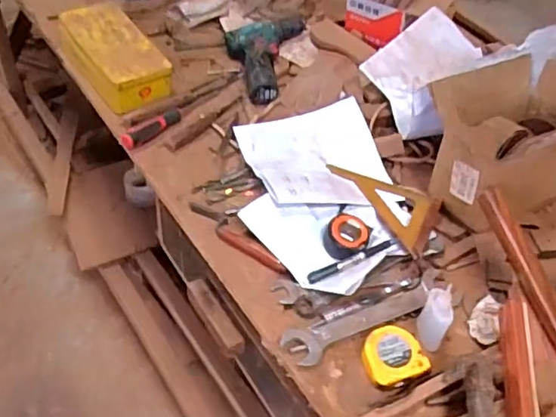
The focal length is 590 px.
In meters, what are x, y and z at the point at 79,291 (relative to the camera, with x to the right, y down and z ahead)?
(-0.532, 0.224, 1.576)

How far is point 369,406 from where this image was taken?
681mm

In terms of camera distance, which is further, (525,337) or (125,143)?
(125,143)

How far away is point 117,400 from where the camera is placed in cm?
132.3

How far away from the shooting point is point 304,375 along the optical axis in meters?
0.694

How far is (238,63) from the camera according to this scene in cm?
108.9

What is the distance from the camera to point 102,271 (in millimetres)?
1424

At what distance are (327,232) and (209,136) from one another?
278 millimetres

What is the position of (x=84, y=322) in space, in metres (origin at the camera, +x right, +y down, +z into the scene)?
(-0.492, 0.292, 1.498)

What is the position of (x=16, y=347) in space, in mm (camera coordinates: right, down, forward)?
(-630, 336, 1417)

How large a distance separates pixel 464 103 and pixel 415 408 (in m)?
0.419

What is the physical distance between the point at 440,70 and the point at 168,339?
0.831 meters

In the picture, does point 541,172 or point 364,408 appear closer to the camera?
point 364,408

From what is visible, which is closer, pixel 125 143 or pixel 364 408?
pixel 364 408

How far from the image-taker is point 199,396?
1.296 meters

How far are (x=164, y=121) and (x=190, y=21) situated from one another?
0.303 meters

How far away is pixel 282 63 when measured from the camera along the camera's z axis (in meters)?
1.082

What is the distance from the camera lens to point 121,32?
1018 millimetres

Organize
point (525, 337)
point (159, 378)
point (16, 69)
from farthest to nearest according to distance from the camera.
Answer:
point (16, 69), point (159, 378), point (525, 337)

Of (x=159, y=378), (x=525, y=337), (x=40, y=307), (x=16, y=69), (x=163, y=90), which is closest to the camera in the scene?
(x=525, y=337)

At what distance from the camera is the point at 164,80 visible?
0.999 metres

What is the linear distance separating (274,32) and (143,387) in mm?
822

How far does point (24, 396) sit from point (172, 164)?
77.1 cm
